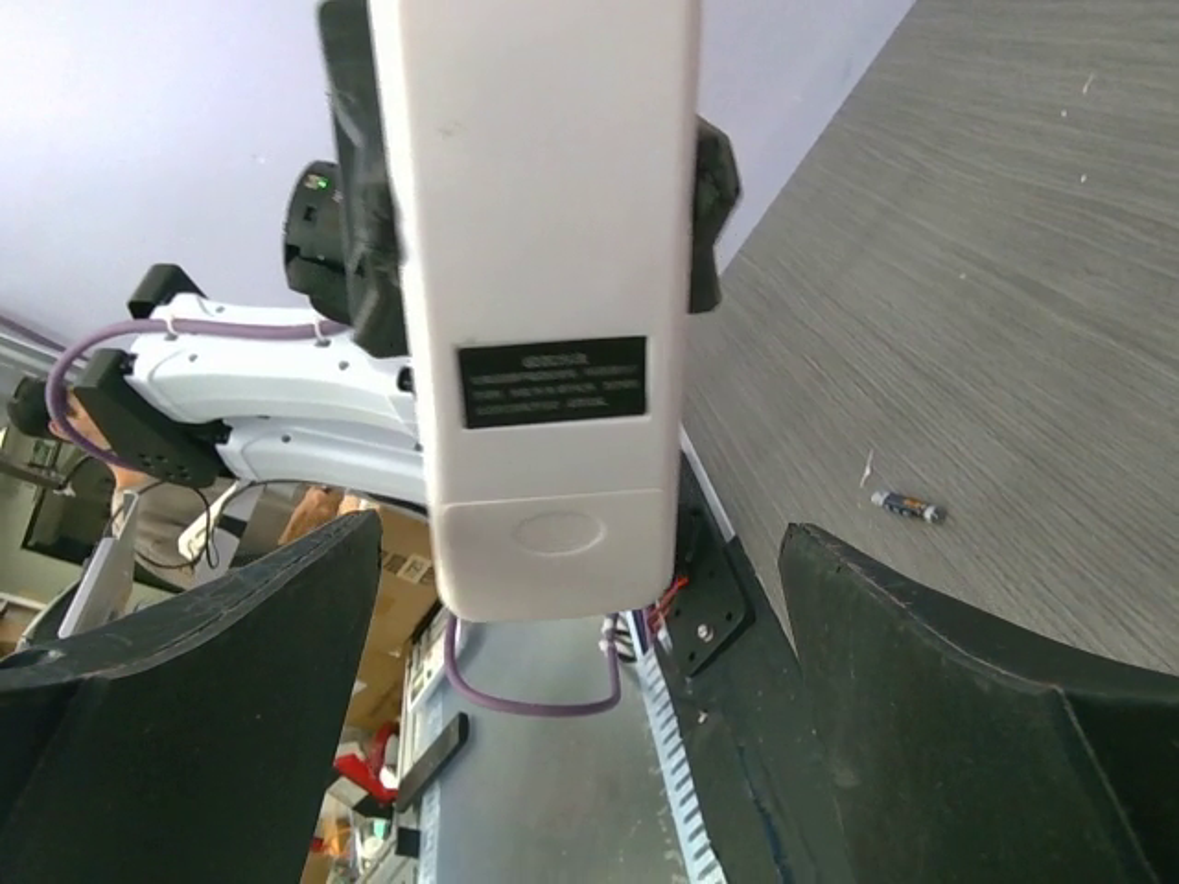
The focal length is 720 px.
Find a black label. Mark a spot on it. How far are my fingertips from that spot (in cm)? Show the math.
Where the fingertips would meet: pixel (578, 528), depth ≈ 14.9 cm
Black label: pixel (522, 385), depth ≈ 13.9 cm
Ahead = object depth - fingertip depth = 13.9 - 14.9 = -1.0 cm
Right of the fingertips ≈ -1.1 cm
Down from the fingertips ≈ -2.9 cm
Straight-line distance = √(ahead² + right² + down²) = √((-1.0)² + (-1.1)² + (-2.9)²) = 3.3 cm
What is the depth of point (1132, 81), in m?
0.370
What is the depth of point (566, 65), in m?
0.116
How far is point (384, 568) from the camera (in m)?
0.932
